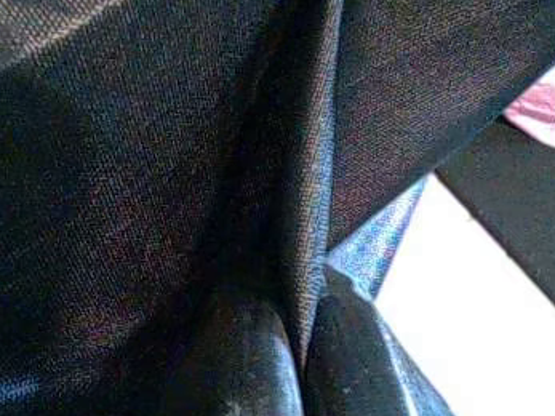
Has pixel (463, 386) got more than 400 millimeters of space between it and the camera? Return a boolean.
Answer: true
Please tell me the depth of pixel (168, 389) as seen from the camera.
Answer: Pixel (168, 389) sits about 6.2 centimeters away.
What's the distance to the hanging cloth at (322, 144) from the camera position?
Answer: I'd estimate 7.6 centimeters.
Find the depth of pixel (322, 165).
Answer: Pixel (322, 165) sits about 7.6 centimeters away.
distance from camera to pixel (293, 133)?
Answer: 7.7 centimeters.
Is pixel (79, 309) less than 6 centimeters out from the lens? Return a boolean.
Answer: false
